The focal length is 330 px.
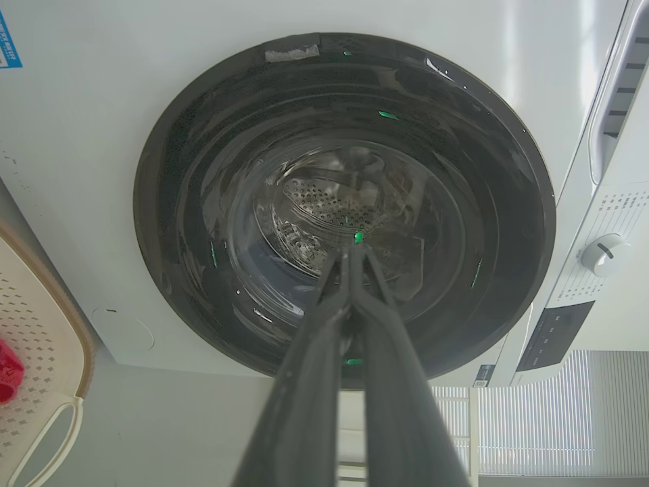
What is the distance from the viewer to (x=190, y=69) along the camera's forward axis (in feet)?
1.126

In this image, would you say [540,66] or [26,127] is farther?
[26,127]

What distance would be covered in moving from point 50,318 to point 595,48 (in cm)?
67.8

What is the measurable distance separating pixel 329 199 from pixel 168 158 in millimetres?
193

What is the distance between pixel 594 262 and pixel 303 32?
45.8 centimetres

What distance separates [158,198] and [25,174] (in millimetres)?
220

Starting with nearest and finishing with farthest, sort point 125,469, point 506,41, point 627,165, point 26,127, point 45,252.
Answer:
1. point 506,41
2. point 627,165
3. point 26,127
4. point 45,252
5. point 125,469

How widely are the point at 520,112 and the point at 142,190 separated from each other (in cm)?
42.0

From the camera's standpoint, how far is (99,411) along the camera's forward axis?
65.2 cm

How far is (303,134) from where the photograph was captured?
0.351 m

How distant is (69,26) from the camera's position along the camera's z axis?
343 mm

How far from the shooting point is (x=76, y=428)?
43.8cm

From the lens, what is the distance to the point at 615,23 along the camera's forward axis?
25.9 centimetres

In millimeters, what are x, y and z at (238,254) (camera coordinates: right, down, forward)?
(-117, 15, 473)

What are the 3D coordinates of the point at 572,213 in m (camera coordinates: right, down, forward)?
(0.313, -0.038, 0.385)

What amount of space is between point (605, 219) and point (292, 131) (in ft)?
1.331

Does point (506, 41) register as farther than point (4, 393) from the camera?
No

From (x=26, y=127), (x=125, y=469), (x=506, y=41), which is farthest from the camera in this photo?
(x=125, y=469)

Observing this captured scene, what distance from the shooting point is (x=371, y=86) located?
29.5 cm

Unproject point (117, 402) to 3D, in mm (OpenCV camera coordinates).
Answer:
(-409, 315, 697)

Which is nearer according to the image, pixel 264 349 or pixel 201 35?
pixel 201 35

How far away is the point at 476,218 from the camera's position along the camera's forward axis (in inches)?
14.56

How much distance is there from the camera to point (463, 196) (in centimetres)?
36.2
